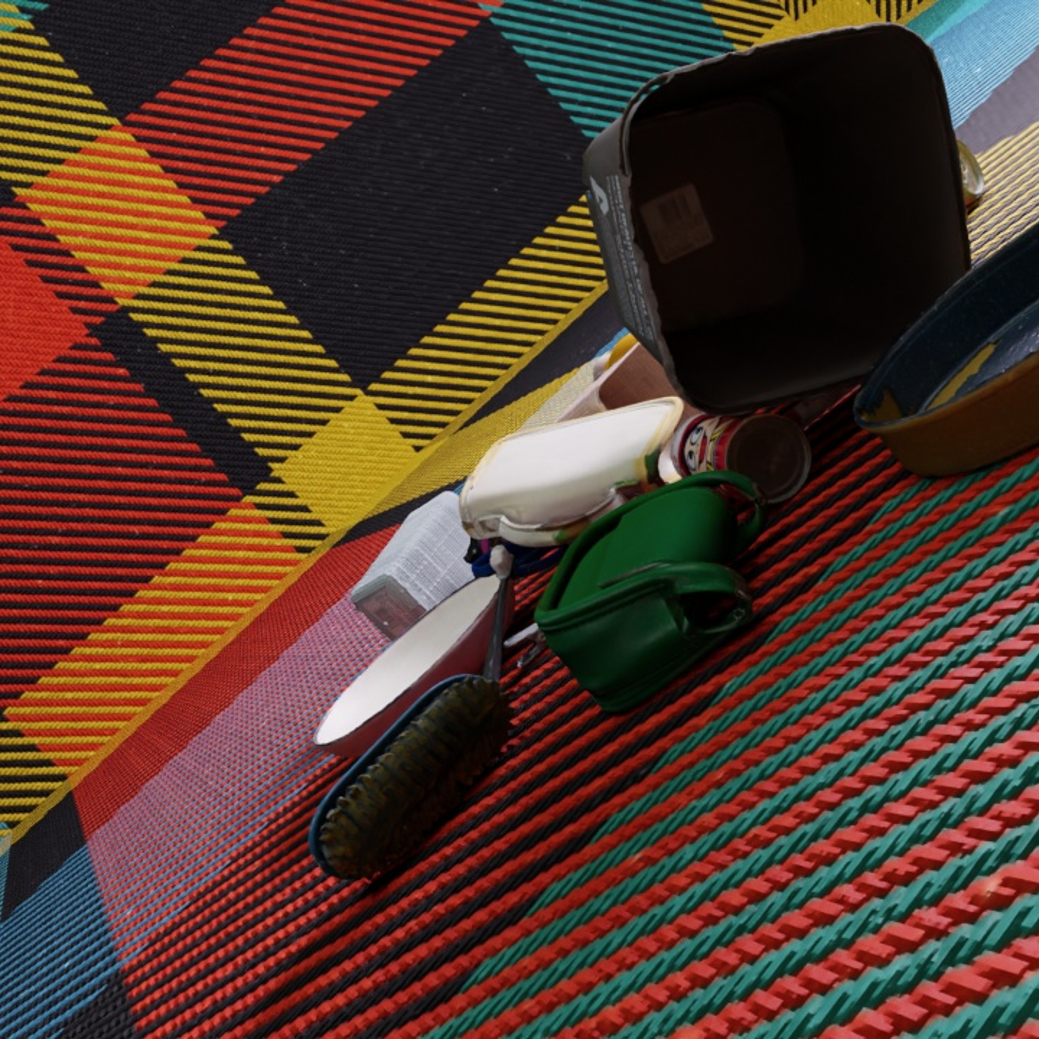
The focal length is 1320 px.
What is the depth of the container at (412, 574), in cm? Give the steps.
Edge pixels: (349, 599), (459, 513)
Real size parallel to the image plane ≈ 12.5 cm
Size in the image = √((459 - 349)² + (599 - 513)²) = 140 px
Depth = focal length · real size / size in the image = 1320 · 12.5 / 140 = 117.9 cm
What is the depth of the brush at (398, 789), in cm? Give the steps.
Edge pixels: (500, 688), (321, 868)
Real size parallel to the image plane ≈ 14.7 cm
Size in the image = √((500 - 321)² + (868 - 688)²) = 254 px
Depth = focal length · real size / size in the image = 1320 · 14.7 / 254 = 76.4 cm
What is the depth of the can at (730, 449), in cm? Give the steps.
Edge pixels: (672, 437), (811, 468)
Real size parallel to the image plane ≈ 8.9 cm
Size in the image = √((811 - 672)² + (468 - 437)²) = 142 px
Depth = focal length · real size / size in the image = 1320 · 8.9 / 142 = 82.7 cm
